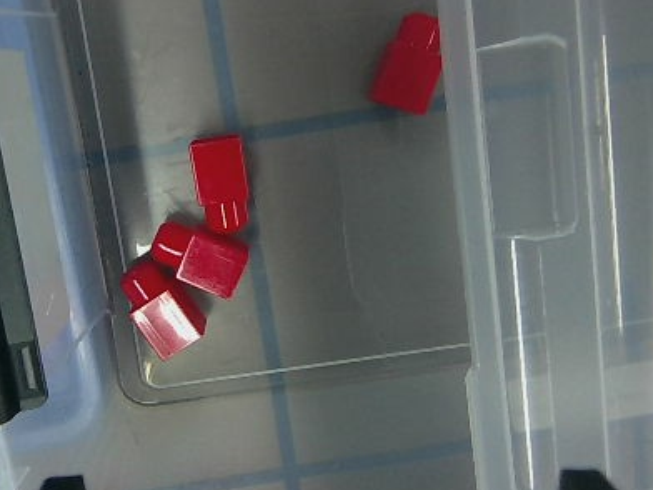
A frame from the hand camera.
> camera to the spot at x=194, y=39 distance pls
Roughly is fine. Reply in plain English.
The distance between the lens and the spot at x=194, y=39 is 46 centimetres.
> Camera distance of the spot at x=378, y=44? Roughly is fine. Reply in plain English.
The spot at x=378, y=44 appears at a camera distance of 47 centimetres.
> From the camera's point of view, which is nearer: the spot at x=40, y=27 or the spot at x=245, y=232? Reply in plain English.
Of the two, the spot at x=40, y=27 and the spot at x=245, y=232, the one nearest the camera is the spot at x=40, y=27.
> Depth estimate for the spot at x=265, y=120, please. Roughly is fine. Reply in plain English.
In camera coordinates, the spot at x=265, y=120 has a depth of 47 centimetres.
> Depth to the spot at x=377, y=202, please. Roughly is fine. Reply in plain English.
Relative to the camera, the spot at x=377, y=202 sits at a depth of 49 centimetres.
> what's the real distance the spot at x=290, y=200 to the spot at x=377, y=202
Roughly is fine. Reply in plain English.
As the crow flies, the spot at x=290, y=200 to the spot at x=377, y=202 is 6 centimetres.
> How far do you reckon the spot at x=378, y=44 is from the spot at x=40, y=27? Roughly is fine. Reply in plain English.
The distance separating the spot at x=378, y=44 and the spot at x=40, y=27 is roughly 20 centimetres.
